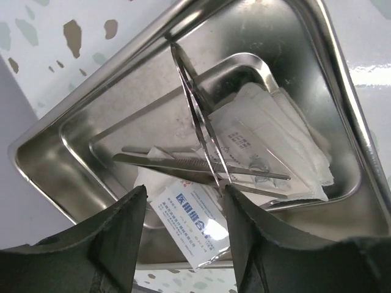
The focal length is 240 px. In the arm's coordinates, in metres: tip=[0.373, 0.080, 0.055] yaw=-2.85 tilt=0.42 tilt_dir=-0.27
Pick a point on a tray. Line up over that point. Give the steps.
Tray: at (37, 155)
Going straight down, the gripper lands at: (202, 158)
Offset right in the picture ≈ -0.144 m
Offset up in the picture ≈ -0.020 m
Picture right, in the arm's axes = (cos(yaw), sin(yaw)) = (cos(-2.85), sin(-2.85)) = (-0.958, -0.287)
Picture up, in the arm's axes = (-sin(yaw), cos(yaw)) = (0.287, -0.958)
Move = offset right · picture right + offset up · picture up = -0.144 · (-0.958, -0.287) + (-0.020) · (0.287, -0.958) = (0.132, 0.060) m
Target = tip + move = (0.373, 0.080) + (0.132, 0.060) = (0.505, 0.140) m
Length of the move = √(0.132² + 0.060²) = 0.145 m
Lined up before moving (within 0.02 m)? 0.145 ≥ 0.02, so no
